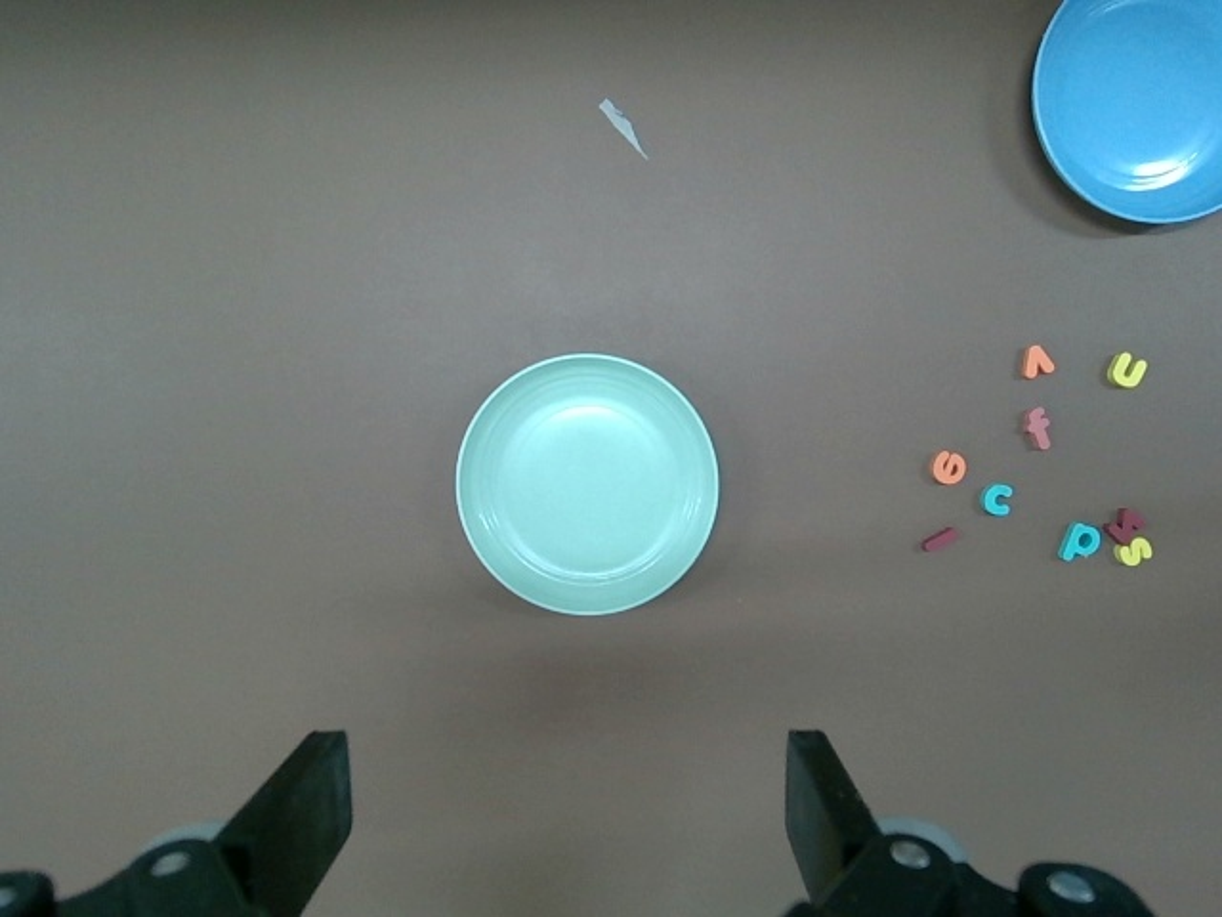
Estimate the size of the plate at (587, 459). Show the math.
Real size ≈ 19.6 cm
Edges: (587, 354), (587, 614)
Size in the image = 614 − 354 = 260 px
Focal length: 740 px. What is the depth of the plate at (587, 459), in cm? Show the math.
Distance from the camera = focal length × real size / size in the image = 740 × 19.6 / 260 = 55.8 cm
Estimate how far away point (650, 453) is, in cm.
57.1
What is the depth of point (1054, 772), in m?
0.606
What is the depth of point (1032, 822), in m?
0.609
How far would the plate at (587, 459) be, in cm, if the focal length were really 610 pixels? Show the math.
Distance from the camera = focal length × real size / size in the image = 610 × 19.6 / 260 = 46.0 cm
